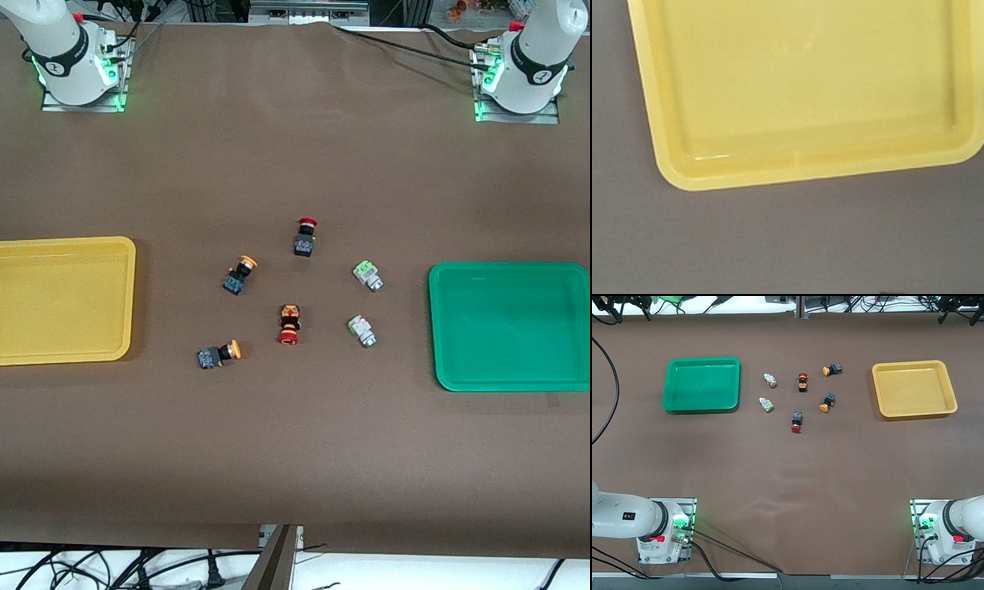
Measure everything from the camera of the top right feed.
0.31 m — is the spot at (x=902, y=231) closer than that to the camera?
No.
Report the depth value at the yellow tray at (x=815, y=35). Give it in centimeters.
54 cm.
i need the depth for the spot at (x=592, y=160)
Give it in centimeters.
57 cm.
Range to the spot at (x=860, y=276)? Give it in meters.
0.62 m.
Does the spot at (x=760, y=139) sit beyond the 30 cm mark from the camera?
Yes.
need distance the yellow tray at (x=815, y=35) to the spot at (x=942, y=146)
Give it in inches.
7 in.
